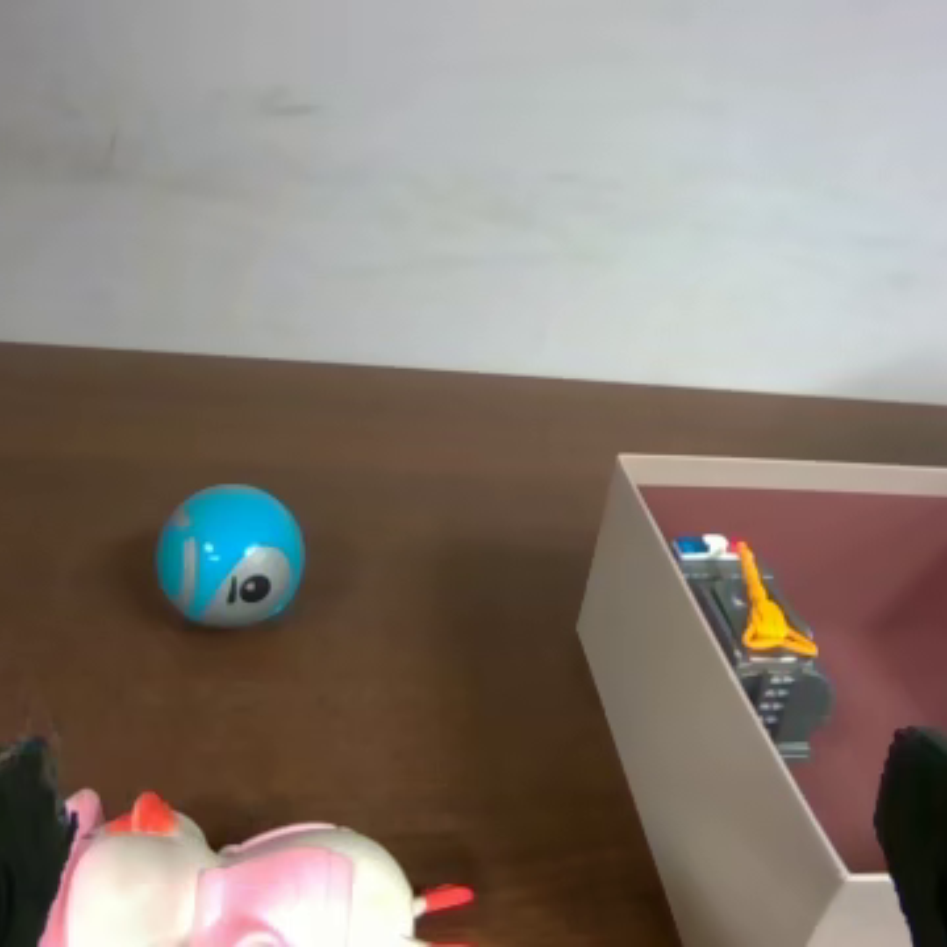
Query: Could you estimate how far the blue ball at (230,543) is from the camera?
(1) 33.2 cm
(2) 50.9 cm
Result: (1)
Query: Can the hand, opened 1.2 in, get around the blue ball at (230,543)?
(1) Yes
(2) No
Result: (2)
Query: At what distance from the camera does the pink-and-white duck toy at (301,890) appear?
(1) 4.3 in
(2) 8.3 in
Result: (2)
